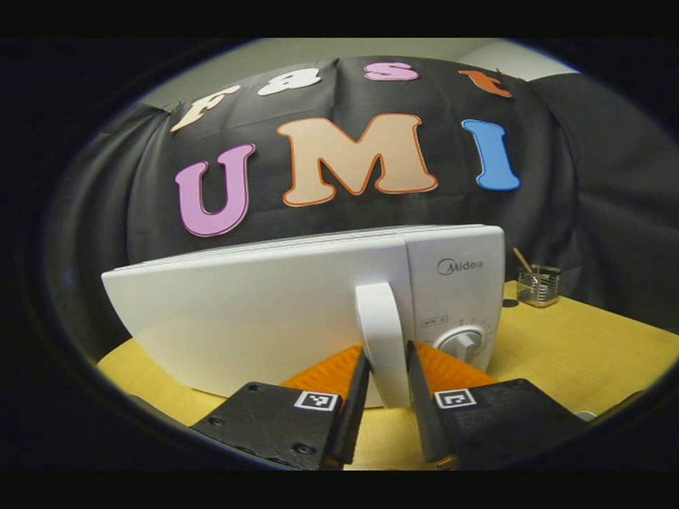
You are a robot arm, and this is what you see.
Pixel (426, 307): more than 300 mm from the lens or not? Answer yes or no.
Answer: no
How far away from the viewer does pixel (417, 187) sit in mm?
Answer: 480
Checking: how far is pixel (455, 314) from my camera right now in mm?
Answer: 128
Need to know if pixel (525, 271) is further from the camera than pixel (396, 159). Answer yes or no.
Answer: no
